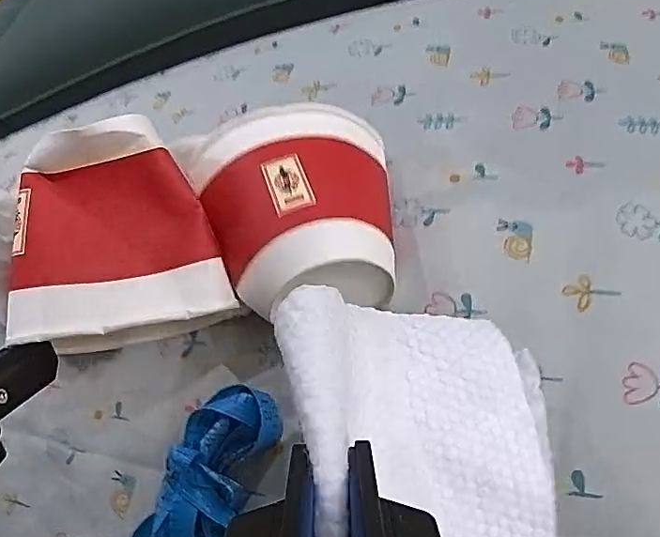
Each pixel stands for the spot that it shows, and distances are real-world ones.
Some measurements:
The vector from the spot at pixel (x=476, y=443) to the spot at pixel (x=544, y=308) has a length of 3.2 inches.
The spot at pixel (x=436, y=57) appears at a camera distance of 12.1 inches.
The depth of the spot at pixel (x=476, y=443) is 5.5 inches.
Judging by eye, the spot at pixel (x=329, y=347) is 5.2 inches from the camera.
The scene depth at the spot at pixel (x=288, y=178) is 8.6 inches.
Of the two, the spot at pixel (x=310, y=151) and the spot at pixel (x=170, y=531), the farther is the spot at pixel (x=310, y=151).
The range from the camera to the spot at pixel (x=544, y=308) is 8.0 inches.
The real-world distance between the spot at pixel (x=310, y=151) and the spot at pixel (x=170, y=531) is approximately 5.9 inches.
